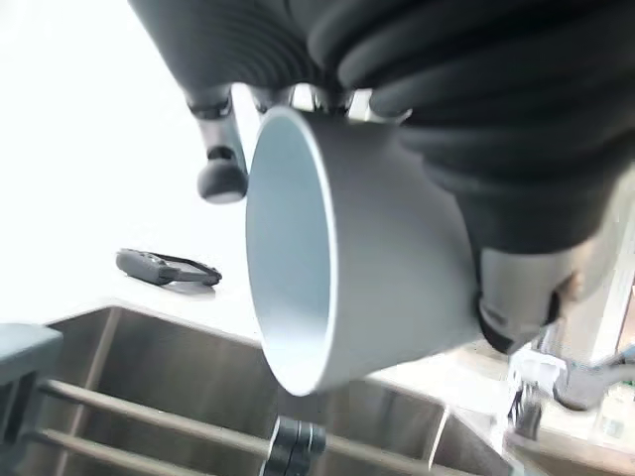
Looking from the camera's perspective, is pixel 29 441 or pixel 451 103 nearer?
pixel 451 103

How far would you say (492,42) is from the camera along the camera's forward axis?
42 mm

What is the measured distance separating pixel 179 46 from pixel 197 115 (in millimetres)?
33

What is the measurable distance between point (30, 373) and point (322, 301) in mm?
141

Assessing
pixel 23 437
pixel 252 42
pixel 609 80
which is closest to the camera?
pixel 609 80

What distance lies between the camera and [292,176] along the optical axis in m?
0.13

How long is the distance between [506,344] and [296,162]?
0.09 m

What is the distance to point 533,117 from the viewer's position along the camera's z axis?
46 millimetres

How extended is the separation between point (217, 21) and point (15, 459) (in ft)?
0.67

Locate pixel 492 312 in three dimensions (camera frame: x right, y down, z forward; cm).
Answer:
(4.6, 1.5, 8.4)

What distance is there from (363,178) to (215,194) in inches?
2.77

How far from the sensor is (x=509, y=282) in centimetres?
7.3

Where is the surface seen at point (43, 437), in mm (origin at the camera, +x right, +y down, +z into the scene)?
(-142, 93, 157)

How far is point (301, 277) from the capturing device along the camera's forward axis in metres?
0.14

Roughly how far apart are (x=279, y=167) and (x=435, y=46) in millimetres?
84

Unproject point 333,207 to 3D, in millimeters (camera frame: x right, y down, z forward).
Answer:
(3, -11, 73)

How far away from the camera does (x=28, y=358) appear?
14.3cm

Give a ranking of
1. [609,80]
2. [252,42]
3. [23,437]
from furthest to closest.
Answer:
[23,437] → [252,42] → [609,80]

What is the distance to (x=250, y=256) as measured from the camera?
0.460 feet

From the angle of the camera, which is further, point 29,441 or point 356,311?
point 29,441

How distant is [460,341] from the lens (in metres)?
0.09

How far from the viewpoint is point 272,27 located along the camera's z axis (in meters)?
0.06

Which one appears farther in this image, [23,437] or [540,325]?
[23,437]
